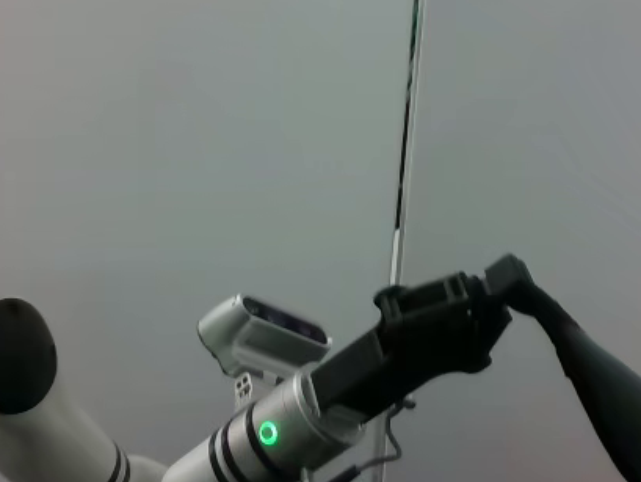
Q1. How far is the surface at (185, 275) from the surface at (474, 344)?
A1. Between the surface at (185, 275) and the surface at (474, 344), the distance is 33 centimetres.

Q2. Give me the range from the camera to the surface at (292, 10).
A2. In this image, the depth of the surface at (292, 10) is roughly 83 centimetres.

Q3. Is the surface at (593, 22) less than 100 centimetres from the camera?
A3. Yes.

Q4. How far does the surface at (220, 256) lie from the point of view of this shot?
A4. From the look of it, the surface at (220, 256) is 81 centimetres from the camera.

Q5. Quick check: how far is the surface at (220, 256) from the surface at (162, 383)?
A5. The surface at (162, 383) lies at a distance from the surface at (220, 256) of about 12 centimetres.

